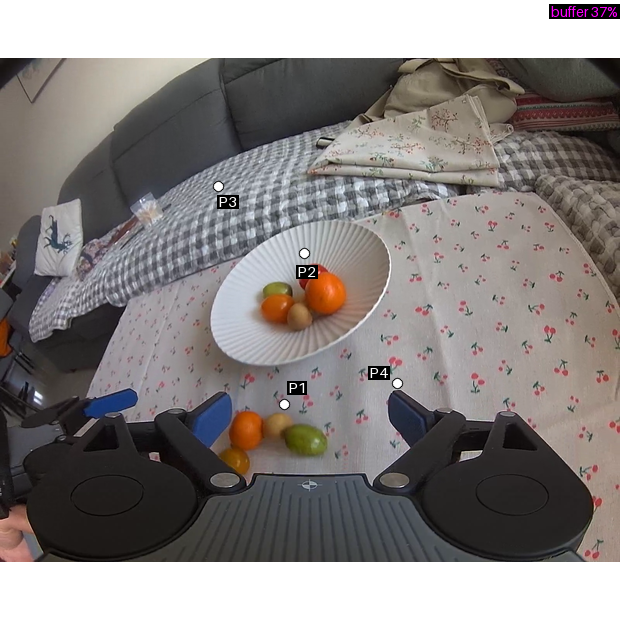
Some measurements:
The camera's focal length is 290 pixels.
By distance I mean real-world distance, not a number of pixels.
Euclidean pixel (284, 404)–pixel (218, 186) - 565 millimetres.
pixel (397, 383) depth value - 238 millimetres.
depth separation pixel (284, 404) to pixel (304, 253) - 95 millimetres.
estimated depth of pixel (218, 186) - 610 millimetres.
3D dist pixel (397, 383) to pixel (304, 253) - 209 millimetres.
